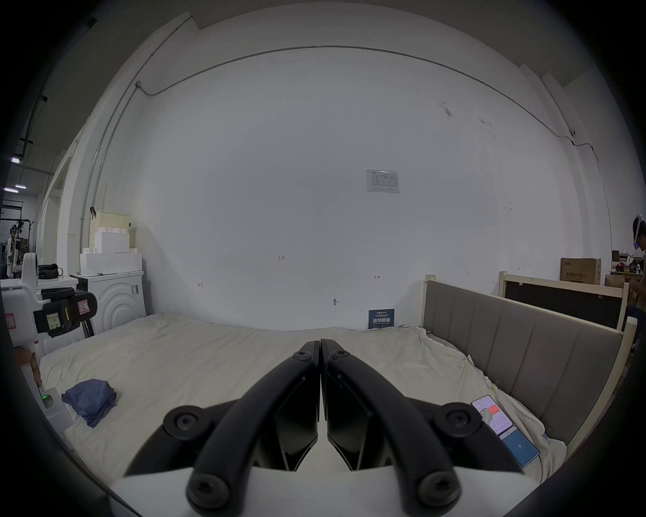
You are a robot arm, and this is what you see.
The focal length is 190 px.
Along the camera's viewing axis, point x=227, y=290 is 122.0 cm out.
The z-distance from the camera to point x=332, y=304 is 120.7 cm.
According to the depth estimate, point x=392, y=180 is 118.2 cm from the camera.
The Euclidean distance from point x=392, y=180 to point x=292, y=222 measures 73.8 cm.
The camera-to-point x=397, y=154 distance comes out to 117.4 cm.
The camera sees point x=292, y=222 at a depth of 120.4 cm.
